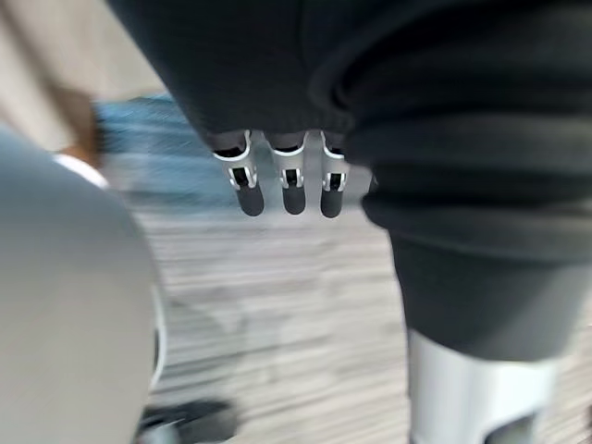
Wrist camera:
Measured in 3D, the distance from the point at (239,271) to the point at (12,245) is 0.476 m.
The range from the camera to the point at (508,72) is 0.045 m.
The camera sees the point at (362,129) at a depth of 0.066 m.
The direct distance between the point at (294,327) and the point at (508,72) works out to 0.576 m.
Between the point at (262,380) and the point at (12,245), the one closer to the camera is the point at (12,245).
The camera sees the point at (294,327) at a depth of 0.573 m.
